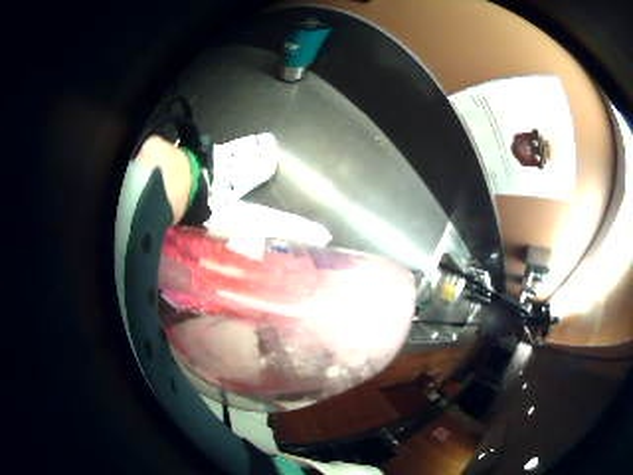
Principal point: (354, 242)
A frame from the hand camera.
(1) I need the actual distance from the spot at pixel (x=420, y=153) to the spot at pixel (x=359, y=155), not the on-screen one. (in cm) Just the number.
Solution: 17.1
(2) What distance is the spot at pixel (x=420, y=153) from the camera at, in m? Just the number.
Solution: 0.352
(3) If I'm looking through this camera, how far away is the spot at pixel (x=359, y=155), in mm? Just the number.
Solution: 351
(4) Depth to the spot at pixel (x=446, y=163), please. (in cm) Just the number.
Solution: 33.3
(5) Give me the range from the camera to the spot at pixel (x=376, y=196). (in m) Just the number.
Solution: 0.387
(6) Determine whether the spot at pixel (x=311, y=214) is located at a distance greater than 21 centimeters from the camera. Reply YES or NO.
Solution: YES.
